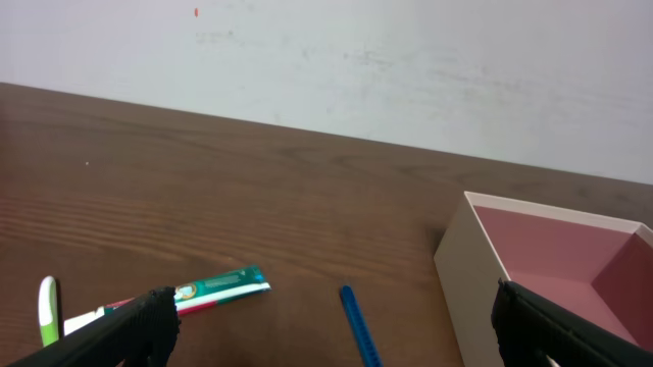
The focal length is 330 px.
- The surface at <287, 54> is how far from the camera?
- approx. 0.54 meters
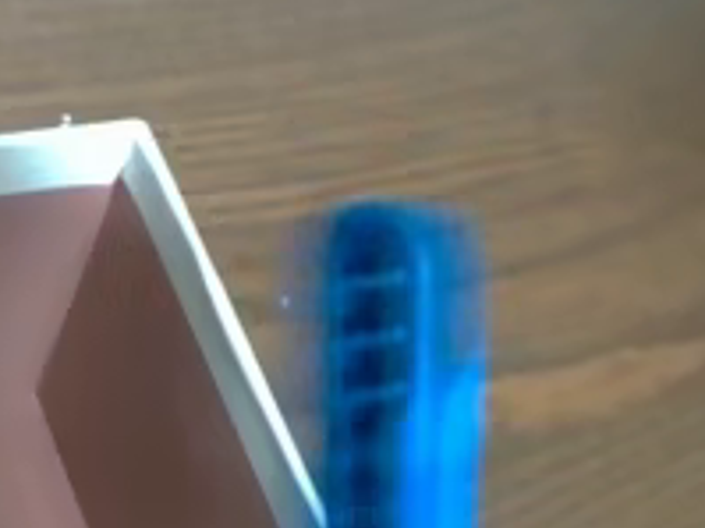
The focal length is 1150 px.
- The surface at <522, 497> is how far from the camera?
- approx. 0.28 meters
